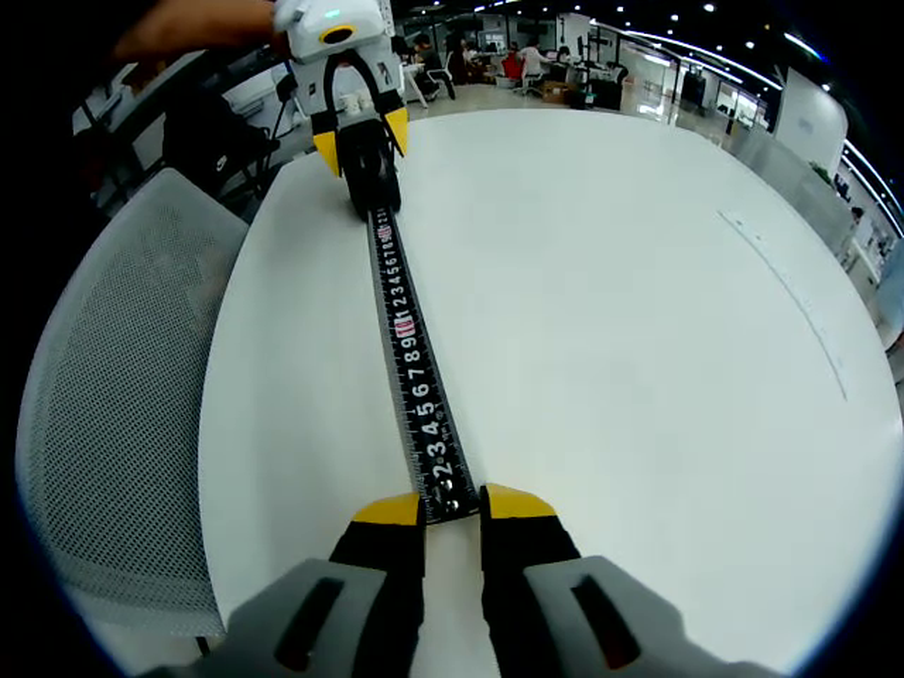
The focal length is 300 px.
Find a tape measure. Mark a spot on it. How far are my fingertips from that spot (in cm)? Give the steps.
Where the fingertips would meet: pixel (465, 486), depth ≈ 12.5 cm
Tape measure: pixel (441, 476), depth ≈ 11.8 cm
Forward = object depth - fingertip depth = 11.8 - 12.5 = -0.7 cm
Right of the fingertips ≈ -1.0 cm
Down from the fingertips ≈ -0.8 cm
Distance = √(forward² + right² + down²) = √((-0.7)² + (-1.0)² + (-0.8)²) = 1.5 cm
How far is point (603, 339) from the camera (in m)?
0.165
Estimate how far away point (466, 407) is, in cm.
15.1
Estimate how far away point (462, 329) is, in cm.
17.7
